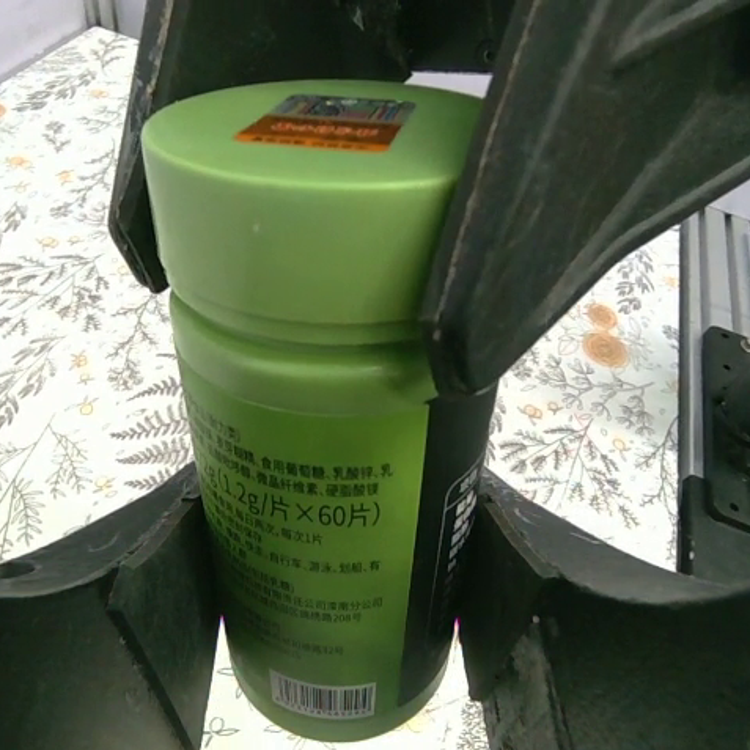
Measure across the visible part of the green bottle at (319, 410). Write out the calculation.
Real size ≈ 4.2 cm
Endpoints: (191, 417), (492, 402)
Size in pixels = √((492 - 191)² + (417 - 402)²) = 301 px
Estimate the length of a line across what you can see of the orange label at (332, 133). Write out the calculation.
Real size ≈ 1.8 cm
Endpoints: (248, 128), (395, 138)
Size in pixels = √((395 - 248)² + (138 - 128)²) = 147 px
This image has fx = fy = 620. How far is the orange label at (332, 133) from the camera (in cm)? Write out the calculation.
Depth = focal length × real size / size in pixels = 620 × 1.8 / 147 = 7.6 cm
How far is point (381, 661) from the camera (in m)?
0.104
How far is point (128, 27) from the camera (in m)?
0.749
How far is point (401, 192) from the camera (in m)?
0.059
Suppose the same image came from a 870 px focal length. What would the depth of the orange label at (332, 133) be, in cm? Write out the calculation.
Depth = focal length × real size / size in pixels = 870 × 1.8 / 147 = 10.7 cm
